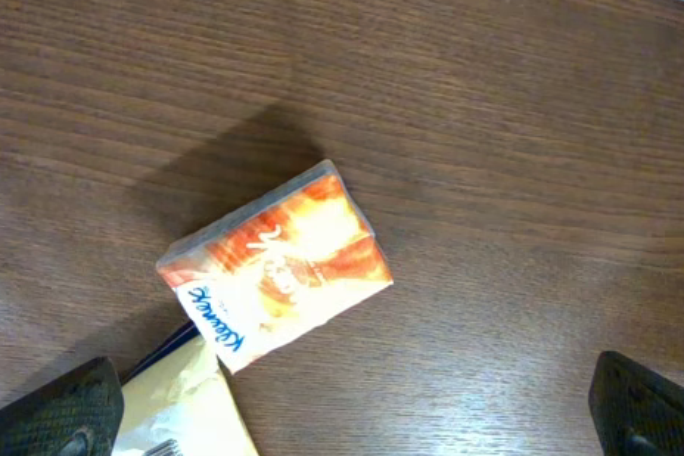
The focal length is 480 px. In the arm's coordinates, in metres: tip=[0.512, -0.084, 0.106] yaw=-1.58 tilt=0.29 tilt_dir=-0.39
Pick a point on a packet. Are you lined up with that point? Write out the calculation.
Packet: at (280, 264)
Going straight down, the gripper lands at: (331, 261)
Offset right in the image: about -0.018 m
Offset up in the image: about 0.000 m
Image right, in the arm's axes = (cos(yaw), sin(yaw)) = (cos(-1.58), sin(-1.58)) = (-0.009, -1.000)
Image up, in the arm's axes = (-sin(yaw), cos(yaw)) = (1.000, -0.009)
Move = offset right * image right + offset up * image up = -0.018 * (-0.009, -1.000) + 0.000 * (1.000, -0.009) = (0.000, 0.018) m
Target = tip + move = (0.512, -0.084) + (0.000, 0.018) = (0.512, -0.066) m
Length of the move = sqrt(0.000^2 + 0.018^2) = 0.018 m
Lined up (within 0.02 m)? 0.018 < 0.02, so yes
